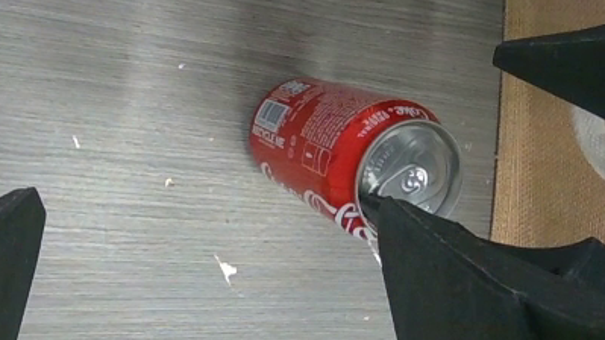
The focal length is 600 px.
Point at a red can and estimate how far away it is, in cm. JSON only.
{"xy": [340, 144], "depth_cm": 25.6}
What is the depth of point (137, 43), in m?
0.315
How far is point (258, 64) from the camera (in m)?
0.340
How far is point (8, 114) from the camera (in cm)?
30.1
